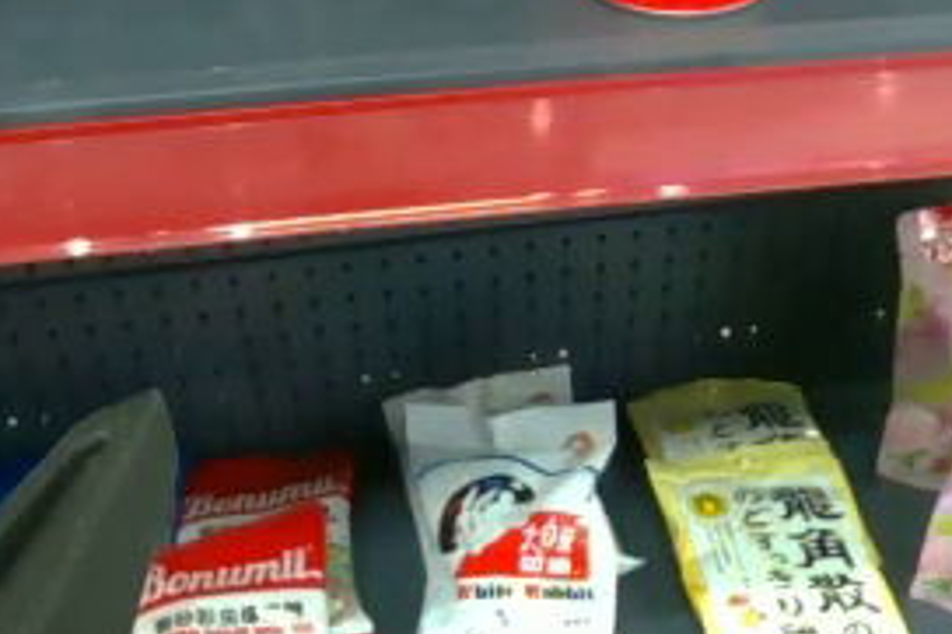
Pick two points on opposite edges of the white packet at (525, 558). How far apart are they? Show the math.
Physical size ≈ 12.9 cm
Endpoints: (425, 558), (621, 558)
Size in the image = 621 − 425 = 196 px
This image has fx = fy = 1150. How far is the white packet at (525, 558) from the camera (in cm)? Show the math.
Depth = focal length × physical size / size in the image = 1150 × 12.9 / 196 = 75.7 cm
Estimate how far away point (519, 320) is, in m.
0.852
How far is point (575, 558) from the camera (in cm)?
74.5
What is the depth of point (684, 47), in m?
0.378
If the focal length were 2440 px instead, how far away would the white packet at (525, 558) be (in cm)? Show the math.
Depth = focal length × physical size / size in the image = 2440 × 12.9 / 196 = 160.6 cm
